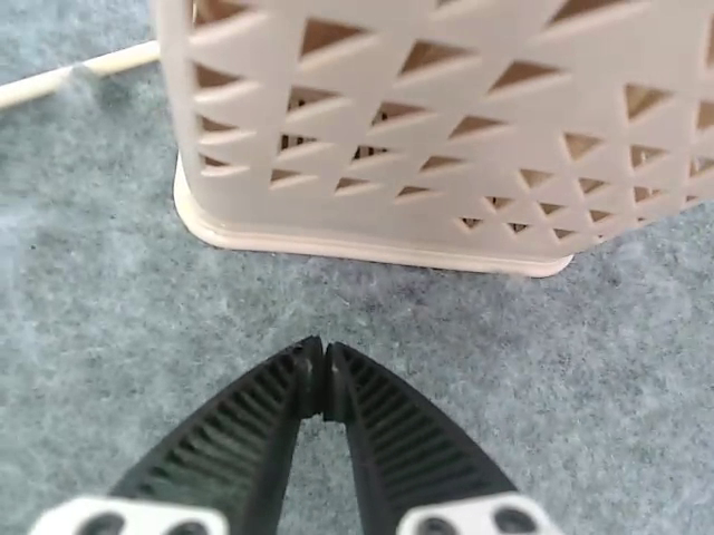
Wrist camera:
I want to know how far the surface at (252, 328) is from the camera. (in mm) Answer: 152 millimetres
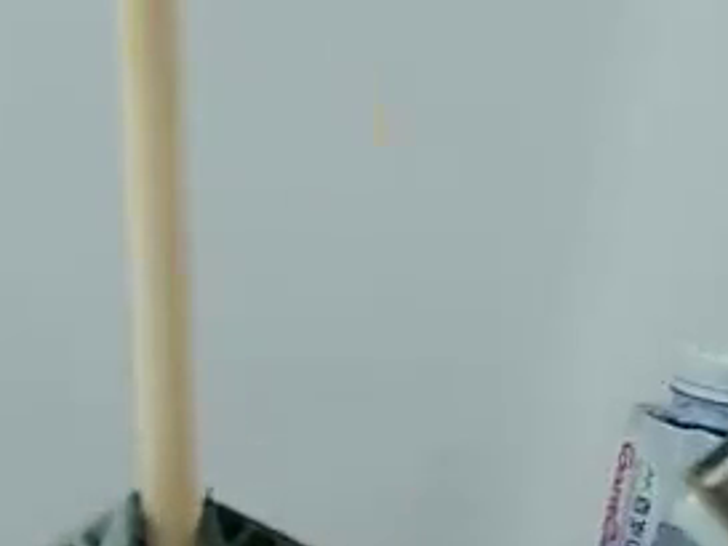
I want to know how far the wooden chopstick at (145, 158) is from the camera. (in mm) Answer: 114 millimetres
